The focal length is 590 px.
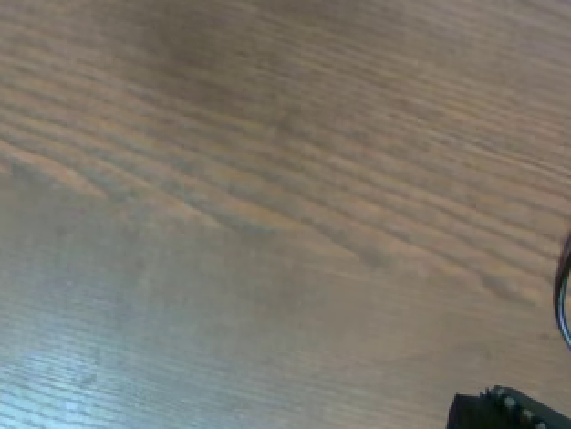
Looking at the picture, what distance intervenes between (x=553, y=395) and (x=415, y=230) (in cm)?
13.7

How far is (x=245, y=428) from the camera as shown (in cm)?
35.9

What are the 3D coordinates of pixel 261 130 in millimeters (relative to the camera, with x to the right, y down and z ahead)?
(-16, -52, 371)

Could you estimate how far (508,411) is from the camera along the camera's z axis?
8.8cm

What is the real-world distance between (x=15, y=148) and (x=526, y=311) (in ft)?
1.10

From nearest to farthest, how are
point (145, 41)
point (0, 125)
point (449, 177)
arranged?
point (0, 125)
point (145, 41)
point (449, 177)

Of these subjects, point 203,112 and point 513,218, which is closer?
point 203,112

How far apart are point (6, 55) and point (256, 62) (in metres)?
0.15

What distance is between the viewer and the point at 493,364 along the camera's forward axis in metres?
0.40

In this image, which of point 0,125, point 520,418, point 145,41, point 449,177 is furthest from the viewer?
point 449,177

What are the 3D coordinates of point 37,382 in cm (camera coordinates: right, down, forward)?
(-14.6, 9.9, 33.1)

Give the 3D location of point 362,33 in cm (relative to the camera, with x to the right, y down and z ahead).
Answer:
(4.7, -11.5, 39.1)

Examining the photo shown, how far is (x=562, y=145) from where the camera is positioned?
418mm

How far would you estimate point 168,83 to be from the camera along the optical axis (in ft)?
1.18

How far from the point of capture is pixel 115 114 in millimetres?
351

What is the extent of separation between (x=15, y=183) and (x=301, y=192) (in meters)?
0.17

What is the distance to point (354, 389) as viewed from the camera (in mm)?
376

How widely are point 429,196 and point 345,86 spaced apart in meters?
0.09

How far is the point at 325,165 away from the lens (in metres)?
0.38

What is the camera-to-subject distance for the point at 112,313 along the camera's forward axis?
1.127 ft

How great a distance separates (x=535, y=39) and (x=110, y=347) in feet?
1.11

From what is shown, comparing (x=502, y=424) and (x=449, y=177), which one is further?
(x=449, y=177)

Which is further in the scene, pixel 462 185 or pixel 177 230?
pixel 462 185
